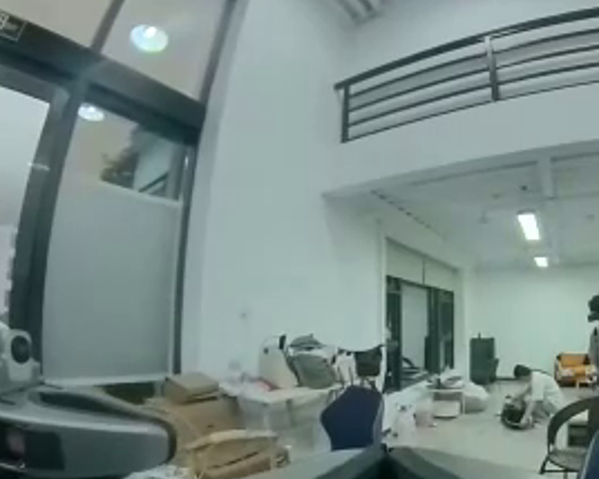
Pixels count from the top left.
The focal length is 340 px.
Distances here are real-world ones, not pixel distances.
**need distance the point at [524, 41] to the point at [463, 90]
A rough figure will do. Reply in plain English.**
From the point at [524, 41] to the point at [463, 90] it is 0.8 m.

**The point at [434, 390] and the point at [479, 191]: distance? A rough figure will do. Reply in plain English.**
The segment joining the point at [434, 390] and the point at [479, 191] has a length of 3.6 m.

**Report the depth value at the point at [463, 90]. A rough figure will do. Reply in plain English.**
The camera is separated from the point at [463, 90] by 3.0 m.

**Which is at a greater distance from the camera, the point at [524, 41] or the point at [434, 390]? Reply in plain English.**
Depth comparison of the point at [524, 41] and the point at [434, 390]: the farther is the point at [434, 390].

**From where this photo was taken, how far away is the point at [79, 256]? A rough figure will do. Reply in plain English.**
The point at [79, 256] is at a depth of 2.3 m.

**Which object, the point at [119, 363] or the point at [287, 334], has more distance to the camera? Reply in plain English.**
Seen from the camera, of the point at [119, 363] and the point at [287, 334] the further one is the point at [287, 334].

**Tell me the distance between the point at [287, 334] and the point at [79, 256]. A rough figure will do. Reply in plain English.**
A string stretched from the point at [287, 334] to the point at [79, 256] would measure 1.8 m.

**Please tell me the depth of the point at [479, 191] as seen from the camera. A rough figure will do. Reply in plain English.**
Measured from the camera, the point at [479, 191] is 3.8 m away.

